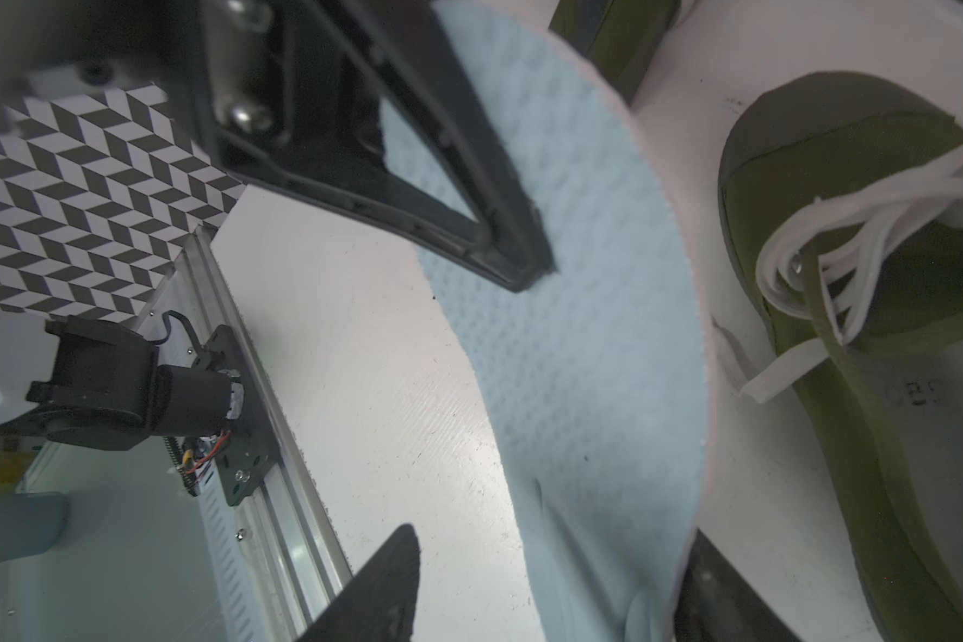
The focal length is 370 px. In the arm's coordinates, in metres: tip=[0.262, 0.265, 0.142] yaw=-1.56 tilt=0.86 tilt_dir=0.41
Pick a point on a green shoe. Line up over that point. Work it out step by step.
Green shoe: at (612, 24)
Spot straight below the gripper: (608, 491)
Gap right in the image: about 0.032 m
Gap up in the image: about 0.252 m
Image right, in the arm's axes = (cos(yaw), sin(yaw)) = (cos(-1.56), sin(-1.56)) = (0.011, -1.000)
Image up, in the arm's axes = (-sin(yaw), cos(yaw)) = (1.000, 0.011)
Move = gap right * image right + gap up * image up = 0.032 * (0.011, -1.000) + 0.252 * (1.000, 0.011) = (0.252, -0.029) m
New position = tip + move = (0.262, 0.265) + (0.252, -0.029) = (0.514, 0.236) m
Distance to move = sqrt(0.252^2 + (-0.029)^2) = 0.254 m
Lined up before moving (within 0.02 m)? 0.254 >= 0.02, so no
